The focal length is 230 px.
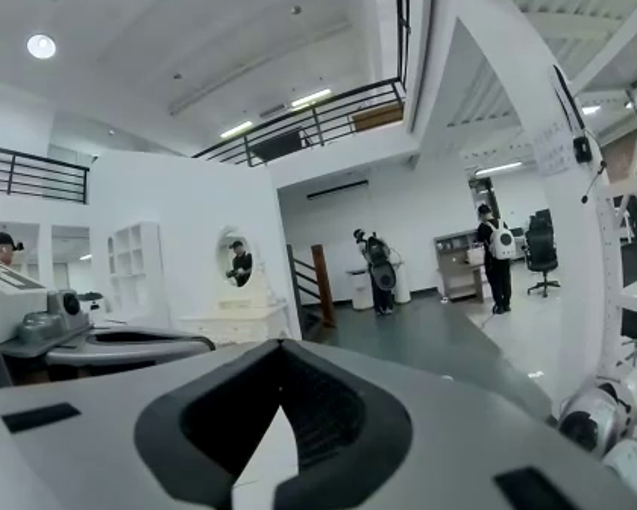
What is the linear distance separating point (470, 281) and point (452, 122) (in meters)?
2.744

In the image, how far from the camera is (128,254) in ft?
7.710

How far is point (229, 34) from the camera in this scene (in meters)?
3.187

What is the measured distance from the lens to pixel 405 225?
13.673 ft

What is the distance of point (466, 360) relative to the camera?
5.937 feet

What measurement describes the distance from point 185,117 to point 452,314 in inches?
296.28

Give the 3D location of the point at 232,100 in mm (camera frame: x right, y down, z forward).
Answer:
(-2257, -4140, 5038)

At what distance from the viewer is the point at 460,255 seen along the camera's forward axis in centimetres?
392.6

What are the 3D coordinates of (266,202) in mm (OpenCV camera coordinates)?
(-517, -517, 2182)

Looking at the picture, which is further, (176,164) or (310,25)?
(310,25)

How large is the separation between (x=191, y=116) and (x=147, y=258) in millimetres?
5089

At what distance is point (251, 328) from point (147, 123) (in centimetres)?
617.0

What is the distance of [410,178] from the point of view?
4.117 metres

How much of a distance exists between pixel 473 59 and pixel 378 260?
2714 mm

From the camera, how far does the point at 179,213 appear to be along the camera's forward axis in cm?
233.1

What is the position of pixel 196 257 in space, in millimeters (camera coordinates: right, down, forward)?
(-1342, 51, 2319)

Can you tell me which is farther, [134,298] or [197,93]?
[197,93]

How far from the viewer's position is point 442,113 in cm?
219.8

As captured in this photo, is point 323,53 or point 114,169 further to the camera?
point 323,53

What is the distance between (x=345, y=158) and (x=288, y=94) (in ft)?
12.155

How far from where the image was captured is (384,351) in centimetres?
233.7
